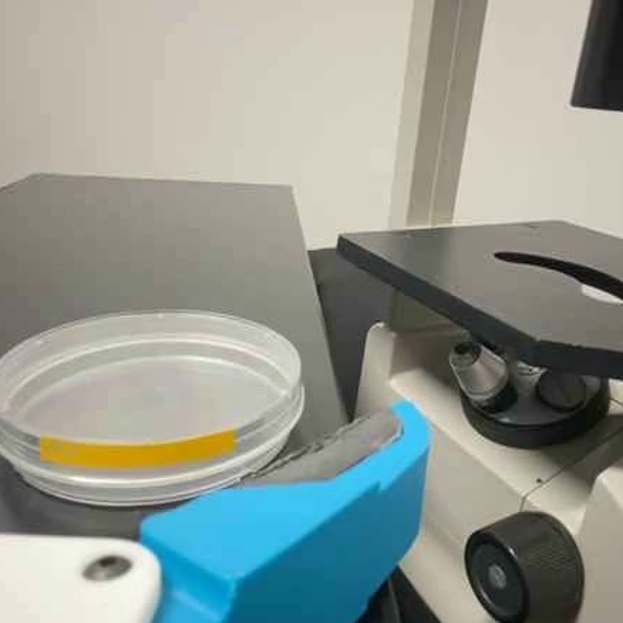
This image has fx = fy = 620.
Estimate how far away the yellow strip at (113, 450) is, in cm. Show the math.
Actual span ≈ 4.6 cm
Opposite edges: (40, 453), (233, 447)
Span in the image = √((233 - 40)² + (453 - 447)²) = 193 px
Distance from the camera = focal length × actual span / span in the image = 620 × 4.6 / 193 = 14.8 cm
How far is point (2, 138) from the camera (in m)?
0.902
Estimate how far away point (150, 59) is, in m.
0.868
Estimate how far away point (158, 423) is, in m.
0.193
